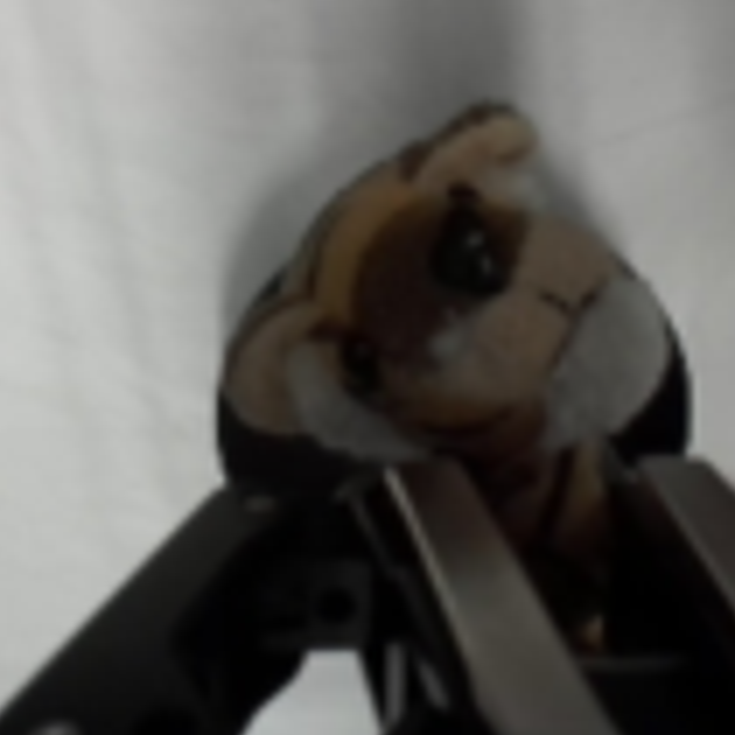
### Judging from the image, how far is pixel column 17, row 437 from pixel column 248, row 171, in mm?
Around 167 millimeters

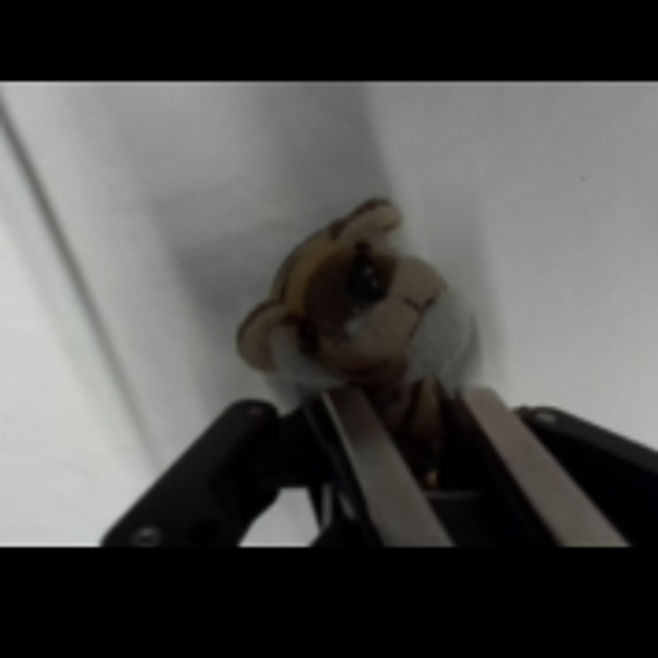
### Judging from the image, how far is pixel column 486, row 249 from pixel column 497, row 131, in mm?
Around 45 millimeters

